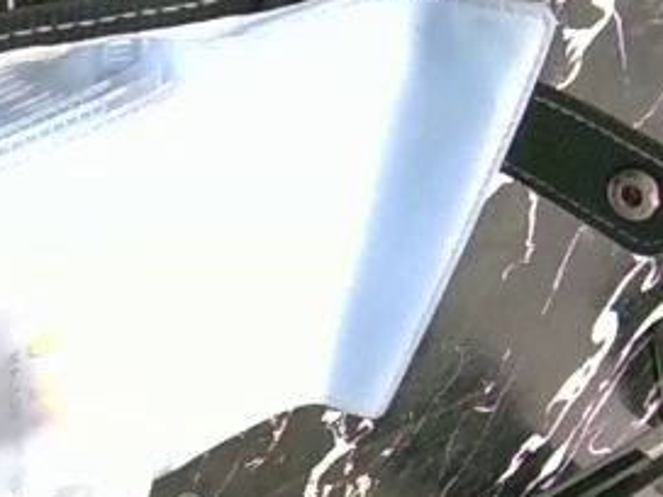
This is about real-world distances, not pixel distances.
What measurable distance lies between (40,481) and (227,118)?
6.2 centimetres

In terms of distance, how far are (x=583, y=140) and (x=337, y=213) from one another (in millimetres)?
43

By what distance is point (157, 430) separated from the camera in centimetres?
17.7

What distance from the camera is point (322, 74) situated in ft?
0.52

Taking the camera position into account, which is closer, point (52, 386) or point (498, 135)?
point (52, 386)

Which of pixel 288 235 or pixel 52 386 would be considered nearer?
pixel 52 386

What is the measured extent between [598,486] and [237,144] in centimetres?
42.3

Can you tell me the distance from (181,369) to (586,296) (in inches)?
8.37

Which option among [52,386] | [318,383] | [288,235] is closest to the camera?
[52,386]

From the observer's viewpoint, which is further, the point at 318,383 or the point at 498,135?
the point at 318,383

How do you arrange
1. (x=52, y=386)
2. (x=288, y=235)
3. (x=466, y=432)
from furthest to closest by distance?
(x=466, y=432), (x=288, y=235), (x=52, y=386)

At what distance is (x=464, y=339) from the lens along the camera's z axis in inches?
12.08

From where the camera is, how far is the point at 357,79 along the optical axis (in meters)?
0.17

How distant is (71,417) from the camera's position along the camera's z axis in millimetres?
154

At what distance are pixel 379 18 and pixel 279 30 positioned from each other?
21 mm

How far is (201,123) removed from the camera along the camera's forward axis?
0.14m

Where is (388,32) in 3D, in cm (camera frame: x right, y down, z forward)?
(0.7, -3.1, 16.5)

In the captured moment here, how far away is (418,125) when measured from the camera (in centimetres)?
17.7

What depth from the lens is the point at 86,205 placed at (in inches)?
5.19

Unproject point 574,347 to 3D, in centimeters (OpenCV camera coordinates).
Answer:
(7.8, 3.4, 38.1)

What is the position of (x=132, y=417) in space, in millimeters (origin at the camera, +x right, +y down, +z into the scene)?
(-32, 27, 168)

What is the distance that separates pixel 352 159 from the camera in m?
0.18

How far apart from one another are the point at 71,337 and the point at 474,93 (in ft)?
0.23
